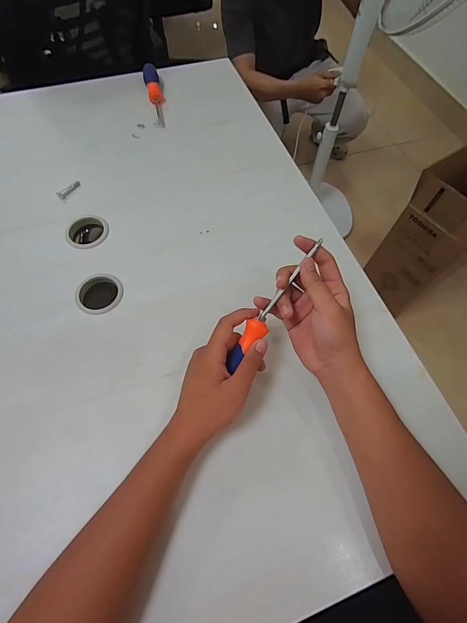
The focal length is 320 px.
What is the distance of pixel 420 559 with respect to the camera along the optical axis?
0.30 m

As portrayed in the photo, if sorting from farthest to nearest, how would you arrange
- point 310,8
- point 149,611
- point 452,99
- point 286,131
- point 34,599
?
1. point 452,99
2. point 286,131
3. point 310,8
4. point 149,611
5. point 34,599

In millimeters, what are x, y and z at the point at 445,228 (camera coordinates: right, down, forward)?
(569, -224, 853)

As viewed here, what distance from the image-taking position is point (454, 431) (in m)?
0.40

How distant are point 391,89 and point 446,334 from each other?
1.49m

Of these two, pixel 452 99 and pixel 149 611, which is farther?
pixel 452 99

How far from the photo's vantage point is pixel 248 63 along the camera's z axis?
3.415 feet

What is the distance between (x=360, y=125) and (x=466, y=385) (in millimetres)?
1100

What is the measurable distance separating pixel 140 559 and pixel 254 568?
0.403 ft

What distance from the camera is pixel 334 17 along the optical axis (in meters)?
1.23

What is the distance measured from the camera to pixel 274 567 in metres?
0.34

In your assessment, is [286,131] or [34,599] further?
[286,131]

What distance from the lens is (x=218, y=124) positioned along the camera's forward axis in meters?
0.62

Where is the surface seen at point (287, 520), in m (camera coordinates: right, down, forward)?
(0.061, 0.237, 0.360)

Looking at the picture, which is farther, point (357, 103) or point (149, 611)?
point (357, 103)

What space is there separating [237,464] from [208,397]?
0.337 feet

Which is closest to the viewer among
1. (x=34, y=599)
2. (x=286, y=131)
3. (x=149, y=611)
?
(x=34, y=599)

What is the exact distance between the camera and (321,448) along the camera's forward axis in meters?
0.39

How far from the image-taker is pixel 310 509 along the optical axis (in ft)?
1.20

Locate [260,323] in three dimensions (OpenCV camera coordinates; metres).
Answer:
(0.032, 0.014, 0.378)

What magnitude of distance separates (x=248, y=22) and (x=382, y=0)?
430 mm

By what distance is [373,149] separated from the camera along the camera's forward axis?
168.4 cm

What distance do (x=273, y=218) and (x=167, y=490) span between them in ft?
1.41
